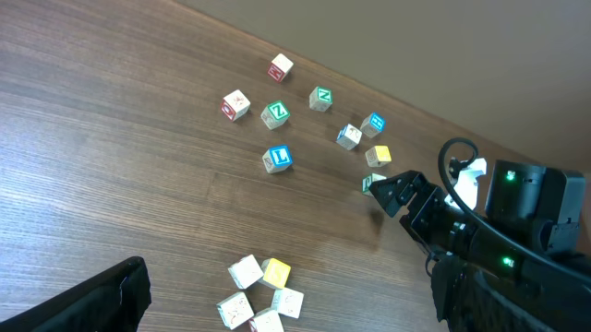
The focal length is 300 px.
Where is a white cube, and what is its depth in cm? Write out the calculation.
Location: (288, 298)
Endpoints: (273, 297), (301, 306)
Size in pixels = √((301 - 273)² + (306 - 297)²) = 29 px
Physical size ≈ 3.7 cm
Depth = focal length · physical size / size in pixels = 300 · 3.7 / 29 = 38.3 cm
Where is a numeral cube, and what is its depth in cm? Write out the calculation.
Location: (235, 104)
Endpoints: (225, 114), (244, 95)
Size in pixels = √((244 - 225)² + (114 - 95)²) = 27 px
Physical size ≈ 4.1 cm
Depth = focal length · physical size / size in pixels = 300 · 4.1 / 27 = 45.6 cm
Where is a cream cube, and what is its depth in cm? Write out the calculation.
Location: (245, 270)
Endpoints: (234, 279), (257, 264)
Size in pixels = √((257 - 234)² + (279 - 264)²) = 27 px
Physical size ≈ 3.2 cm
Depth = focal length · physical size / size in pixels = 300 · 3.2 / 27 = 35.6 cm
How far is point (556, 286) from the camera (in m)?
0.248
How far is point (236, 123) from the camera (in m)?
0.470
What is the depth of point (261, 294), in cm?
38.9
